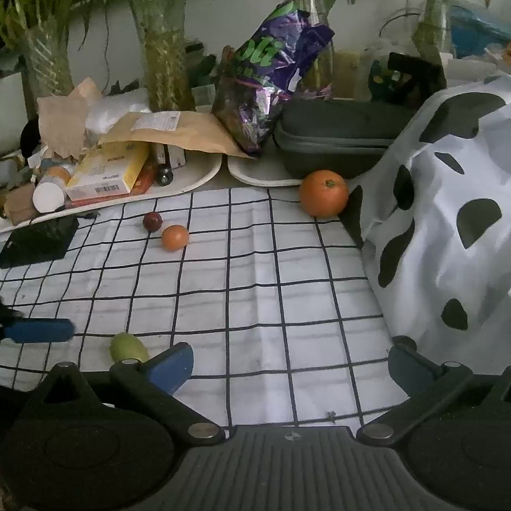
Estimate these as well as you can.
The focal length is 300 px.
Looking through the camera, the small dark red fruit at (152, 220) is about 291 mm away.
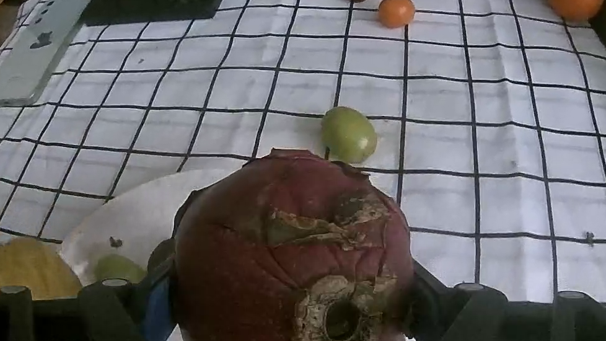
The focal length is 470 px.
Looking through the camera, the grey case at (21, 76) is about 375 mm away.
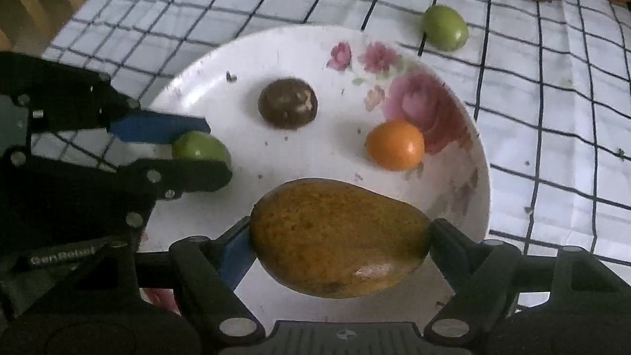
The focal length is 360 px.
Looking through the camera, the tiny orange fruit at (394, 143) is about 183 mm away.
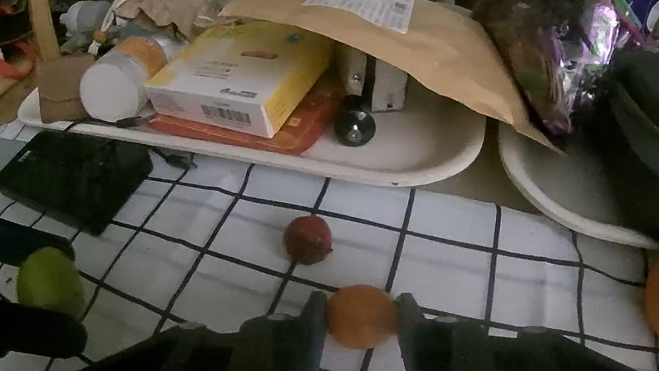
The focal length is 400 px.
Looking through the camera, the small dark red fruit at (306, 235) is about 176 mm away.
